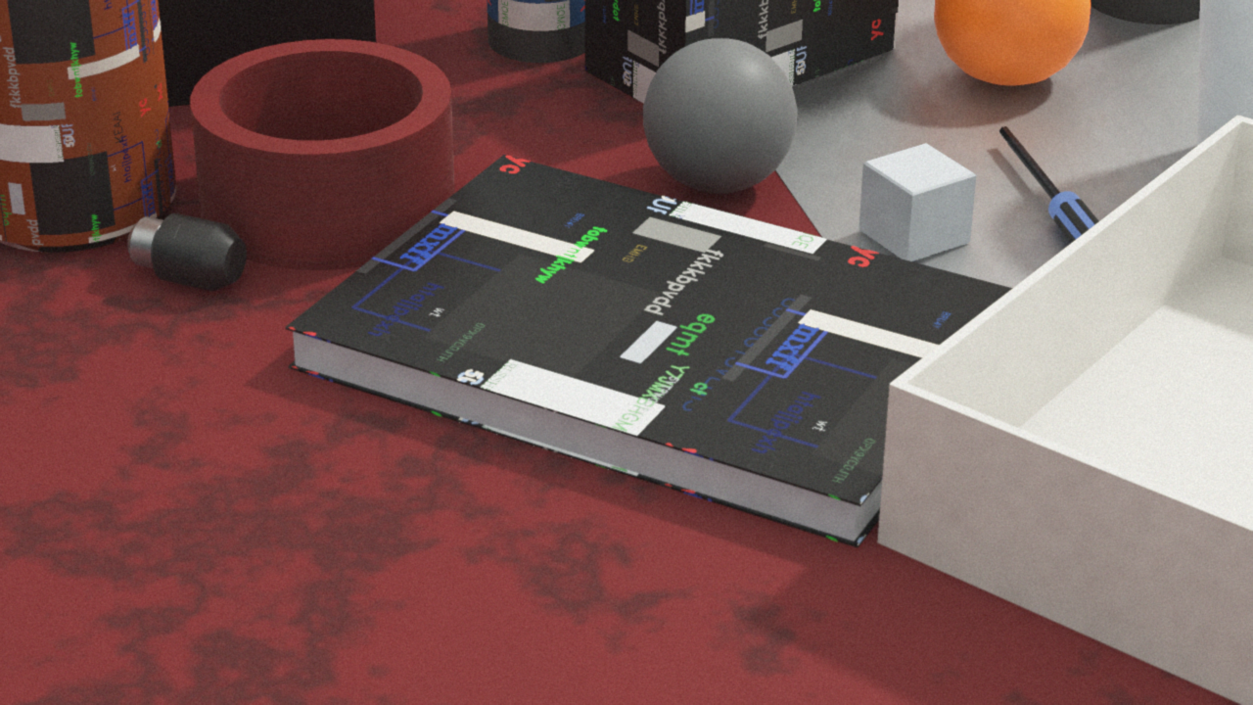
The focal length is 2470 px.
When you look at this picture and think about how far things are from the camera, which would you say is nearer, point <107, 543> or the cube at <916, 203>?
point <107, 543>
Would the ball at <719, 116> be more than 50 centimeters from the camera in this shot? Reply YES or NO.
YES
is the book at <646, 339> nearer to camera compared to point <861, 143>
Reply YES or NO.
YES
